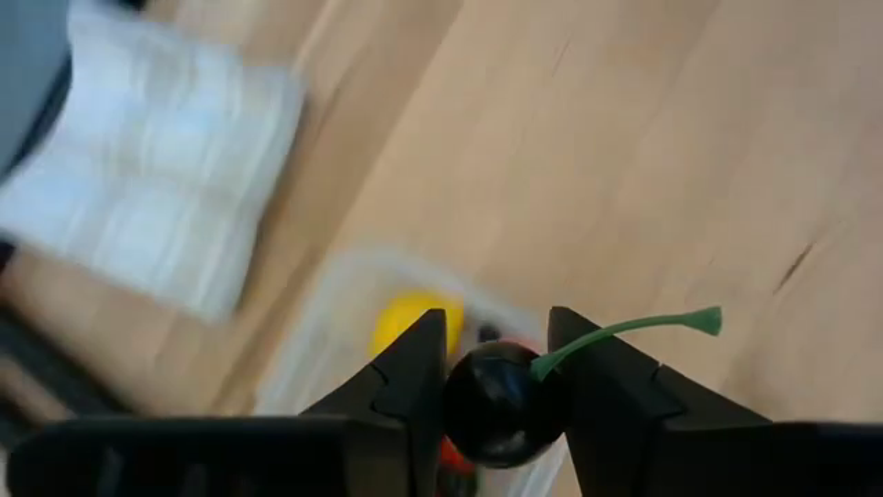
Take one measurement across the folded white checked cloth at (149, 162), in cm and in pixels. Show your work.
True size ≈ 16.3 cm
Edge pixels: (106, 277), (195, 43)
Size in the image = √((195 − 106)² + (277 − 43)²) = 250 px
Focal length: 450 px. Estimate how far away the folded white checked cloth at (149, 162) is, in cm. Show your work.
Distance from the camera = focal length × true size / size in the image = 450 × 16.3 / 250 = 29.3 cm
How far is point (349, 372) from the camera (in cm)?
28.0
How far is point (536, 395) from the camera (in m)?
0.081
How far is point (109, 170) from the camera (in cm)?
28.1
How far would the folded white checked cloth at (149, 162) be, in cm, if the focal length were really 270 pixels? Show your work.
Distance from the camera = focal length × true size / size in the image = 270 × 16.3 / 250 = 17.6 cm
